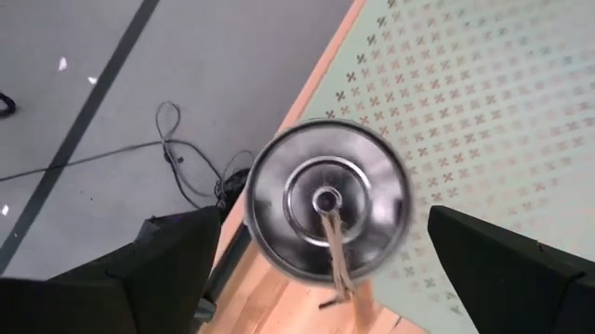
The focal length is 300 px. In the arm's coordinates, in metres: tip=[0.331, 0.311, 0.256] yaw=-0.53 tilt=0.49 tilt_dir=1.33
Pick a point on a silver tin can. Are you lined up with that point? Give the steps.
Silver tin can: pixel (327, 168)
Spot straight below the gripper: (337, 213)
Gap right in the image ~ -0.001 m
Gap up in the image ~ 0.021 m
Image right, in the arm's axes = (cos(yaw), sin(yaw)) = (cos(-0.53), sin(-0.53)) = (0.863, -0.506)
Image up, in the arm's axes = (-sin(yaw), cos(yaw)) = (0.506, 0.863)
Move = gap right * image right + gap up * image up = -0.001 * (0.863, -0.506) + 0.021 * (0.506, 0.863) = (0.010, 0.019) m
New position = tip + move = (0.331, 0.311) + (0.010, 0.019) = (0.341, 0.330) m
Length of the move = sqrt(0.010**2 + 0.019**2) = 0.021 m
Lined up (within 0.02 m)? 0.021 >= 0.02, so no
